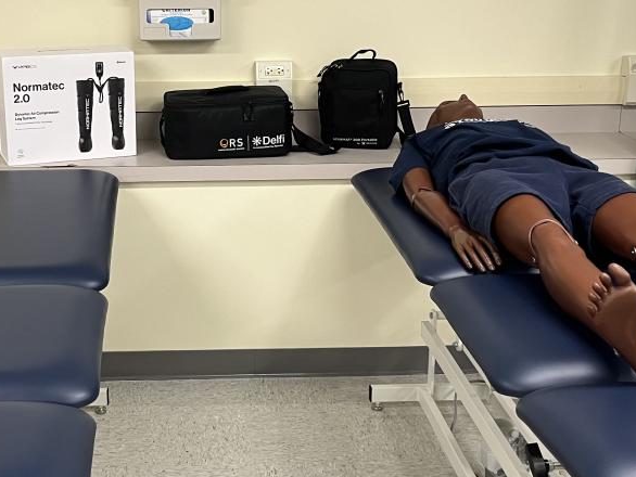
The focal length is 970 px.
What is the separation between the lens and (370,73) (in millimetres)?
2749

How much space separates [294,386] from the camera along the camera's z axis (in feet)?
9.42

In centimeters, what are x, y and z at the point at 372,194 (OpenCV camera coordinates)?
(13, -11, 240)

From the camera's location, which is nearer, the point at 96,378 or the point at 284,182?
the point at 96,378

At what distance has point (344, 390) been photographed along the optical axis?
2.86 metres

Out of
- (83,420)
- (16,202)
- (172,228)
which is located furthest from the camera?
(172,228)

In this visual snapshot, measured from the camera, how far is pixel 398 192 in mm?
2377

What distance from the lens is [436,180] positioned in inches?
90.9

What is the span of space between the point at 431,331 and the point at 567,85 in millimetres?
1015

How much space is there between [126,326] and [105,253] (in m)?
0.92

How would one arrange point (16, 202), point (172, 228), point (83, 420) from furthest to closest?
point (172, 228)
point (16, 202)
point (83, 420)

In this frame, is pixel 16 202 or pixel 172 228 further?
pixel 172 228

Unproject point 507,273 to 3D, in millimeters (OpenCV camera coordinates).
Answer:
(362, 66, 1926)

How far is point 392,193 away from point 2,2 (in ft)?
4.19

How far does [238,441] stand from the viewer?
8.39ft

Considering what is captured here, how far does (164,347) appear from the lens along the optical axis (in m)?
2.83

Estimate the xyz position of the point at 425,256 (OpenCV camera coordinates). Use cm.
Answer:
(21, 3, 195)

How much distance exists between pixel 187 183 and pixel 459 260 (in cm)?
96

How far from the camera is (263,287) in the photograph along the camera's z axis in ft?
9.19

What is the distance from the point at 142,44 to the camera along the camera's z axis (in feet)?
9.24

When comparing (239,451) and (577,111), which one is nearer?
(239,451)

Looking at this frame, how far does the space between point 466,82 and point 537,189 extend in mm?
979

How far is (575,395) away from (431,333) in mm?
1008
